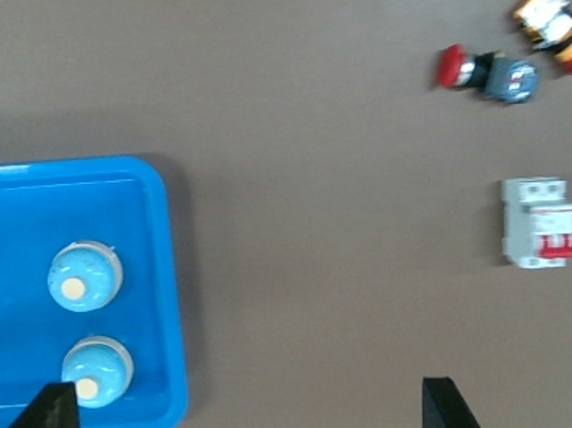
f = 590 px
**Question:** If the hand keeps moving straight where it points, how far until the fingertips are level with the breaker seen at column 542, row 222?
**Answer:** Around 12.4 in to go.

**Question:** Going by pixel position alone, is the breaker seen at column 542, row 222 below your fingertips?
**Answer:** No.

